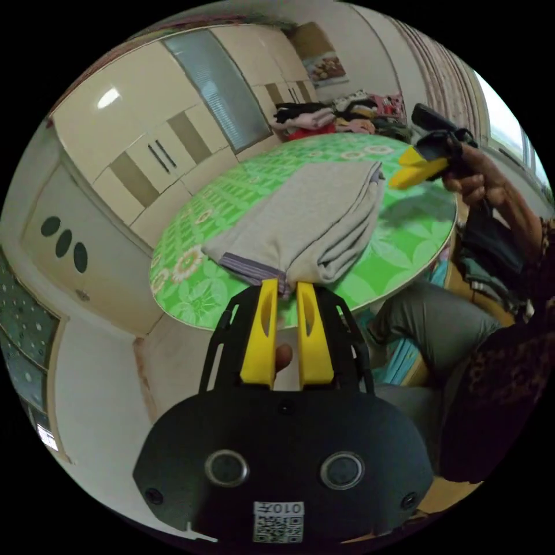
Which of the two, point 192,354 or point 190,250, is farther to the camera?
point 192,354

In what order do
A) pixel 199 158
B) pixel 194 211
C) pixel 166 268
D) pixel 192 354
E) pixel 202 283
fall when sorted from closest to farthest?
1. pixel 202 283
2. pixel 166 268
3. pixel 194 211
4. pixel 199 158
5. pixel 192 354

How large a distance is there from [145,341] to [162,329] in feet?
1.427

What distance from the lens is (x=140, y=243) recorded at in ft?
4.096

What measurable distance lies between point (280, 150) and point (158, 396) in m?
2.302

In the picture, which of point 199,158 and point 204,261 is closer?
point 204,261

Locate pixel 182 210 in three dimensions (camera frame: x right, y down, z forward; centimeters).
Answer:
(-49.3, -36.8, 70.0)

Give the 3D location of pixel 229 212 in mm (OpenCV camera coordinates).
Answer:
(-144, -204, 435)

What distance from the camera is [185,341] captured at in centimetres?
135.0

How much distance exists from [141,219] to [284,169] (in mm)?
967

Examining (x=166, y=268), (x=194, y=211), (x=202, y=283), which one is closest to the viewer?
(x=202, y=283)

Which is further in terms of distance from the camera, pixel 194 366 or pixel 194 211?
pixel 194 366

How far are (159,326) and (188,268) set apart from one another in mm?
1875

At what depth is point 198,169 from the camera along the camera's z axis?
90.4 centimetres

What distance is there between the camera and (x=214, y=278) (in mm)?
291

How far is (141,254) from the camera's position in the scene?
1314mm

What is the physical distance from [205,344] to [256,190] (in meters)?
1.271

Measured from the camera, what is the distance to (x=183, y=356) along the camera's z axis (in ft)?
4.151

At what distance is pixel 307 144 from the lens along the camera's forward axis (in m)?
0.653

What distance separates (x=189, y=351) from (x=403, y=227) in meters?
1.640

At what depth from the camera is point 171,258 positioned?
43.3cm

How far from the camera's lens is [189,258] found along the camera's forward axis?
14.86 inches

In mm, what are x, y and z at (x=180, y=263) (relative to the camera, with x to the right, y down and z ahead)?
(-263, -52, 385)
